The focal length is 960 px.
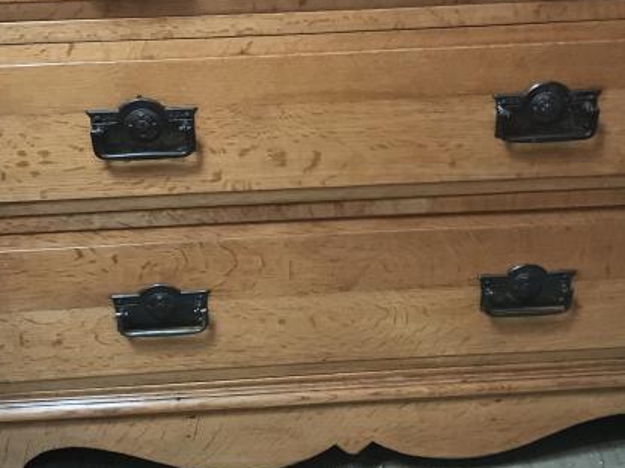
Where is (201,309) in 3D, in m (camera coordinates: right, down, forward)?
(-0.13, 0.09, 1.12)

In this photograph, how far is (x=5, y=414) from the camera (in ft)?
3.86

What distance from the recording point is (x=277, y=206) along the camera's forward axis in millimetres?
1073

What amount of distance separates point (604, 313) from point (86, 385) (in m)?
0.63

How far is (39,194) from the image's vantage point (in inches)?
40.9

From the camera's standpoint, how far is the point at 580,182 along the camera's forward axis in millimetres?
1069

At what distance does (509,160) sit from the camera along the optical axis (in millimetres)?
1049

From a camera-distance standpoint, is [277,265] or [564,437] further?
[564,437]

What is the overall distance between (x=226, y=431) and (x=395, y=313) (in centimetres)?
26

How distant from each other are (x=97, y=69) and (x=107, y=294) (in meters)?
0.28

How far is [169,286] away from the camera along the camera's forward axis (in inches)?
43.8

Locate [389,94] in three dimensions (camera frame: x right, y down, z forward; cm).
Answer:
(8, -15, 100)

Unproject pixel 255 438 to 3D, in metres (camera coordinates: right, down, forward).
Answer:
(-0.07, 0.25, 1.22)

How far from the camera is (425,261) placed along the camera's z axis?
3.67 feet

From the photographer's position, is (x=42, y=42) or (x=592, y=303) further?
(x=592, y=303)

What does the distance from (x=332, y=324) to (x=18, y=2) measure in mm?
506

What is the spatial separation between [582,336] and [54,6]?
717 millimetres

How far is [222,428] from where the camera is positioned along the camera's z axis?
47.5 inches

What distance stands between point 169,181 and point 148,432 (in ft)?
1.13

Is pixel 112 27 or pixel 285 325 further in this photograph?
pixel 285 325

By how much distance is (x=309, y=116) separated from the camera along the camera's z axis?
3.31 feet
